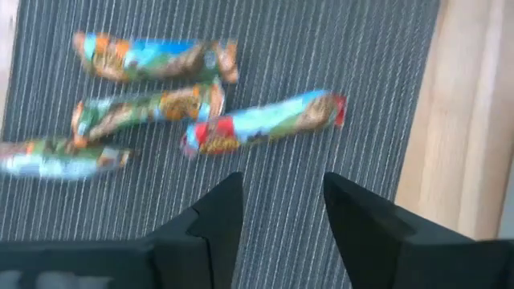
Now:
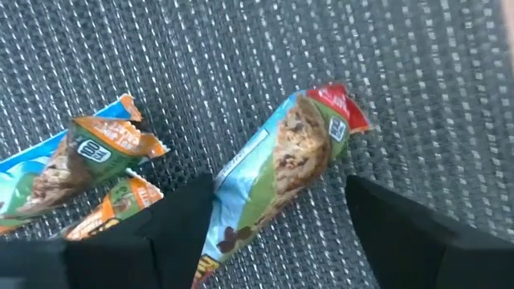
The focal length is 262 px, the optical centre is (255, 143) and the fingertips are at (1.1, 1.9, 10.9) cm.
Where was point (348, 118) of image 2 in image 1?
[337, 114]
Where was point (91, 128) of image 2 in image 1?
[214, 45]
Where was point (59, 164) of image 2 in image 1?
[190, 56]
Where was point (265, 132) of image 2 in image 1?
[300, 100]
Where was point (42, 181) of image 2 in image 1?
[175, 61]
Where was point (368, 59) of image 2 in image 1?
[353, 88]
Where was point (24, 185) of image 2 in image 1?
[160, 59]
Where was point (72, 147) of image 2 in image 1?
[201, 50]
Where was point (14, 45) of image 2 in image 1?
out of view
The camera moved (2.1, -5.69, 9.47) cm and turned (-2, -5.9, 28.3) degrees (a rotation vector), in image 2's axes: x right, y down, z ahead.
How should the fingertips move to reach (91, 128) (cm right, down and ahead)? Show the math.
Match in image 1: (214, 45)
Lens distortion: small
Without the rotation = (214, 45) rotated by (2, 5.9, -28.3) degrees = (197, 61)
Disparity in x = 197 - 91 = 106 px
Pixels from centre = 197 - 255 = -58 px
Depth = (focal length * move right - pixels from centre * move ahead) / disparity = (262 * 2.1 - (-58) * 9.47) / 106 = (550.2 - (-549.26)) / 106 = 1099.46 / 106 = 10.4 cm
Right of the camera = (x - centre x) * depth / focal length = (91 - 255) * 10.4 / 262 = -6.5 cm
Down from the camera = (y - centre y) * depth / focal length = (128 - 143) * 10.4 / 262 = -0.6 cm
Offset = (right, down, depth) - fingertips = (-6.5, -0.6, 10.4) - (1.1, 1.9, 10.9) = (-7.6, -2.5, -0.5) cm
Between the fingers? no
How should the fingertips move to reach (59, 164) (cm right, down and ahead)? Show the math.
Match in image 1: (190, 56)
Lens distortion: small
Without the rotation = (190, 56) rotated by (2, 5.9, -28.3) degrees = (182, 83)
Disparity in x = 182 - 59 = 123 px
Pixels from centre = 182 - 255 = -73 px
Depth = (focal length * move right - pixels from centre * move ahead) / disparity = (262 * 2.1 - (-73) * 9.47) / 123 = (550.2 - (-691.31)) / 123 = 1241.51 / 123 = 10.1 cm
Right of the camera = (x - centre x) * depth / focal length = (59 - 255) * 10.1 / 262 = -7.6 cm
Down from the camera = (y - centre y) * depth / focal length = (164 - 143) * 10.1 / 262 = 0.8 cm
Offset = (right, down, depth) - fingertips = (-7.6, 0.8, 10.1) - (1.1, 1.9, 10.9) = (-8.7, -1.1, -0.8) cm
Between the fingers? no
